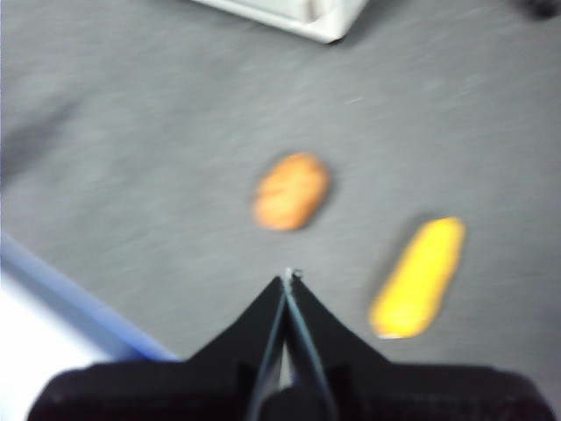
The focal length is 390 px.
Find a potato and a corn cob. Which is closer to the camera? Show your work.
Potato: pixel (293, 189), depth ≈ 41.0 cm
Corn cob: pixel (420, 276), depth ≈ 37.1 cm
Depths: 37.1 < 41.0
Answer: corn cob
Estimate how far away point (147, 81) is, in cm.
57.2
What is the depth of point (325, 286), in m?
0.419
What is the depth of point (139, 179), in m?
0.499
